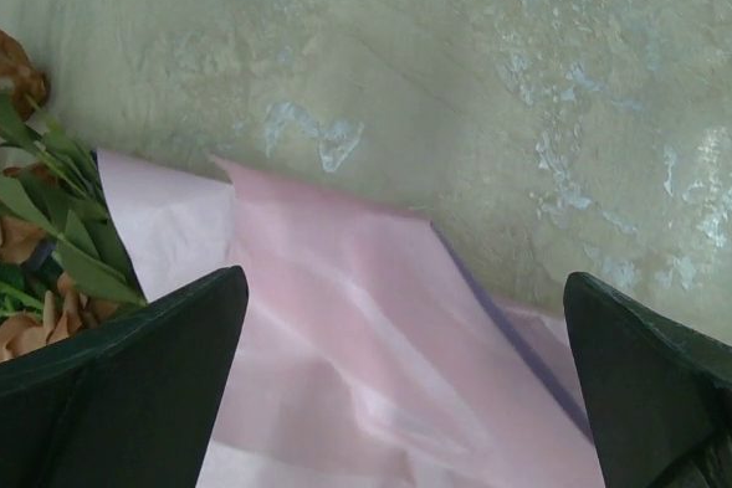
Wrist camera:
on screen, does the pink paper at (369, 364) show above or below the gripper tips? below
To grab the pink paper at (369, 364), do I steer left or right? left
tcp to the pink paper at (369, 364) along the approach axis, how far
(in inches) 0.5
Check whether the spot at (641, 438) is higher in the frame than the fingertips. no
